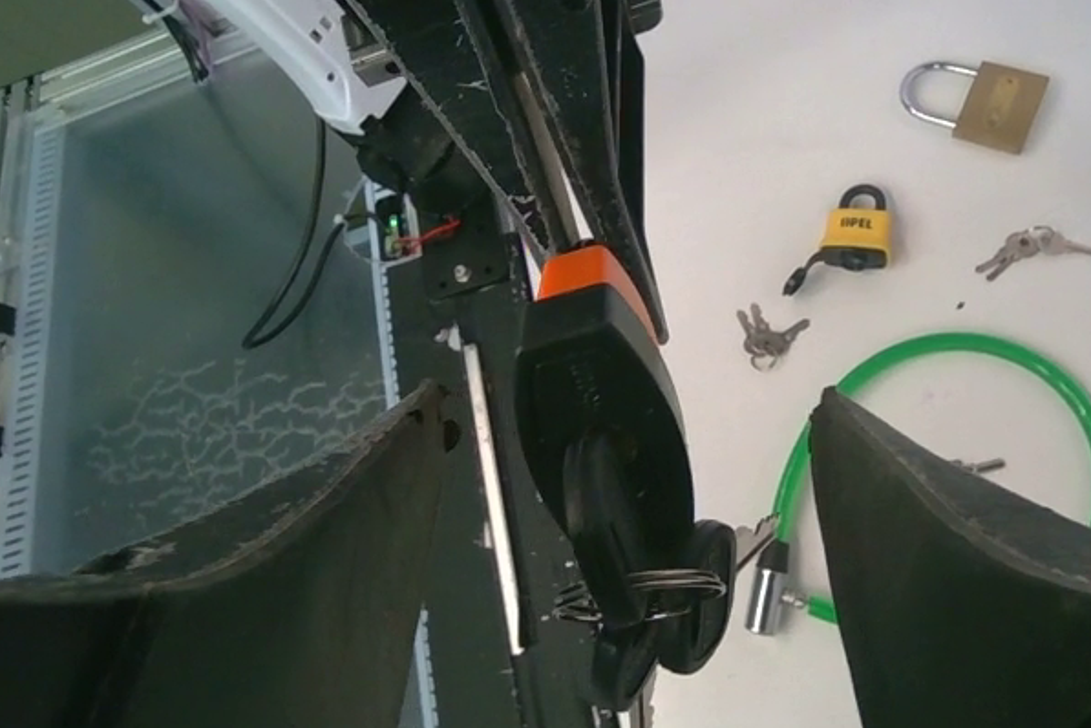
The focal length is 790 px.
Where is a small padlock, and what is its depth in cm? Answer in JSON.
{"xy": [1006, 94], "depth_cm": 58.3}
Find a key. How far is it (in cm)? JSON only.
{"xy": [1055, 246], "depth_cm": 55.0}
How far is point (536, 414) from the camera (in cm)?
11.3
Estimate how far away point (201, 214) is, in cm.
74.1
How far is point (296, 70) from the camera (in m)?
0.50
